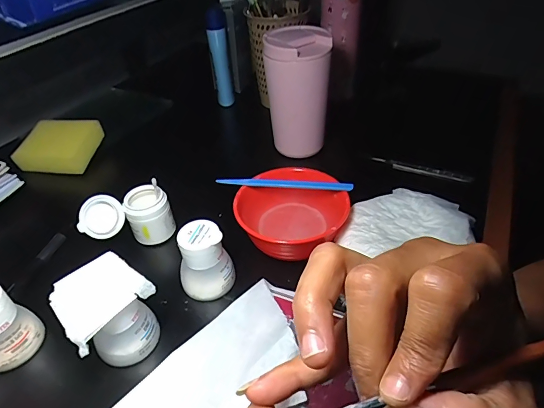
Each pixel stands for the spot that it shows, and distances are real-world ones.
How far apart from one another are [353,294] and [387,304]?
0.043 feet

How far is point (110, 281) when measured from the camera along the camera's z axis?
0.957 feet

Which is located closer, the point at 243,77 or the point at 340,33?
the point at 340,33

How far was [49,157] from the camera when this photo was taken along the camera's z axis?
51.1 centimetres

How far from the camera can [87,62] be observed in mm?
698

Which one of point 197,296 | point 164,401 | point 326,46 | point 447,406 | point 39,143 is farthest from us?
point 39,143

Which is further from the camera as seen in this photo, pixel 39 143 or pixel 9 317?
pixel 39 143

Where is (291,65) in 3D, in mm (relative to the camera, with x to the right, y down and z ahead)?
(22, -156, 432)

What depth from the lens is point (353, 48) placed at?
1.931ft

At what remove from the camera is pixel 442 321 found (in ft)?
0.441

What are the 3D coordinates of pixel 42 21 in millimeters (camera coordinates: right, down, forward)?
(-242, -192, 406)

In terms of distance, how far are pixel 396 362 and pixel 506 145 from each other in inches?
41.66

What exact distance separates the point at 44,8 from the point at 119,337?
0.339m

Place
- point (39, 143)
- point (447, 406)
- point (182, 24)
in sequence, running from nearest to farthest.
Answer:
1. point (447, 406)
2. point (39, 143)
3. point (182, 24)

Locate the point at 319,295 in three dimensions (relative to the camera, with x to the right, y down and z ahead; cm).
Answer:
(1.9, 3.6, 15.2)

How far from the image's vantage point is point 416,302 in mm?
140

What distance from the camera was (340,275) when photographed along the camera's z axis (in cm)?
16.4

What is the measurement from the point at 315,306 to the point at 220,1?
0.652 m

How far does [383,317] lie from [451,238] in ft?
0.748

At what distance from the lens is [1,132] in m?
0.569

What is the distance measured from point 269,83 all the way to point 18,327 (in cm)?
35.5

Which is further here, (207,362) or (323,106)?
(323,106)

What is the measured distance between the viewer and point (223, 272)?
0.346m
